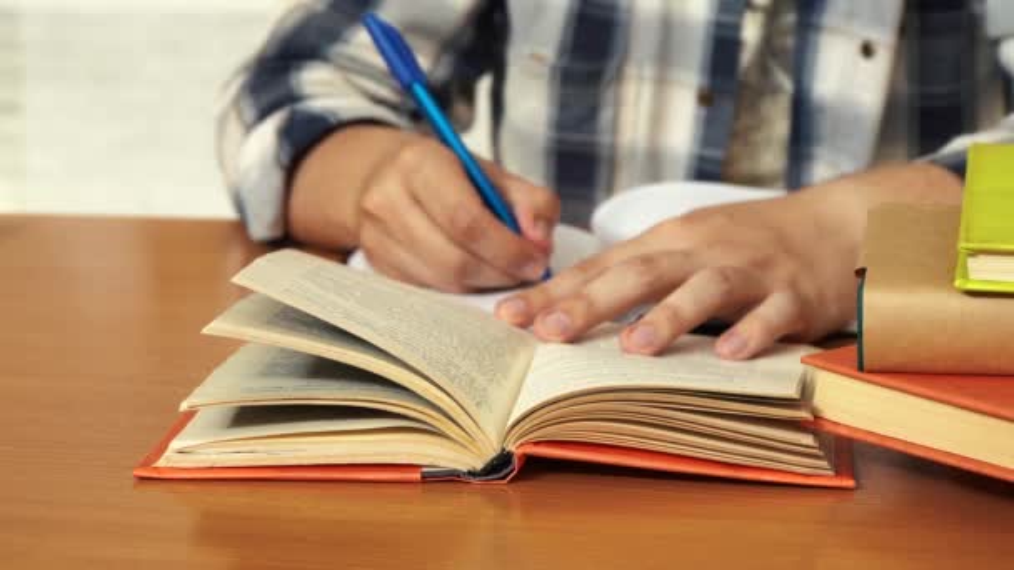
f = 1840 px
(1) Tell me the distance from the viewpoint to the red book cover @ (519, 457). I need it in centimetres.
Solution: That's 64.2 centimetres.
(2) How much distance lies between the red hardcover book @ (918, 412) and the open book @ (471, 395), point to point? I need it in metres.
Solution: My estimate is 0.155 metres.
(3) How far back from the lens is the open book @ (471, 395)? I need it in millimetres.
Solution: Estimated at 647 millimetres.
